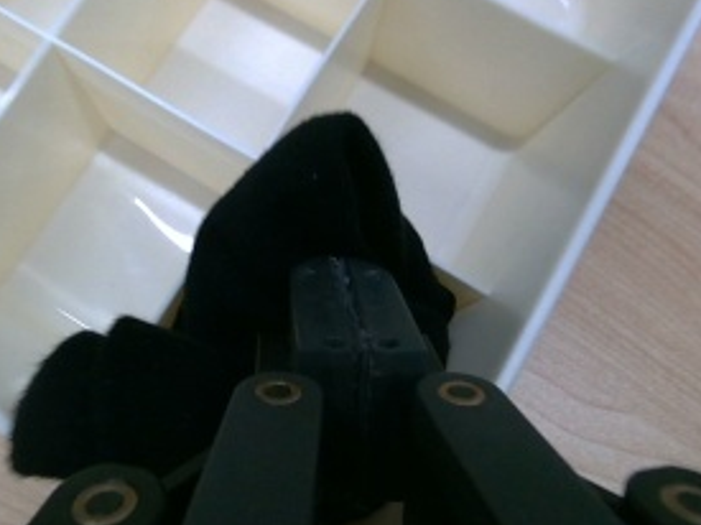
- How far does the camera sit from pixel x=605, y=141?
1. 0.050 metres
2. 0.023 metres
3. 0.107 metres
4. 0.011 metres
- 3
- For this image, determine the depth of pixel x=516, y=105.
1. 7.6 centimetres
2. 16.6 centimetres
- 2
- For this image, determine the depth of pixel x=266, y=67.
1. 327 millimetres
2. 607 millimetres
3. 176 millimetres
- 3
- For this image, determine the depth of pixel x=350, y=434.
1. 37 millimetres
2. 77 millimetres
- 2
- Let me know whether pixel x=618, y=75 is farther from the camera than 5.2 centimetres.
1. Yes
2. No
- 1
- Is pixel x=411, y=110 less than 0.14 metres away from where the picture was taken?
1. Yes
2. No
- 2
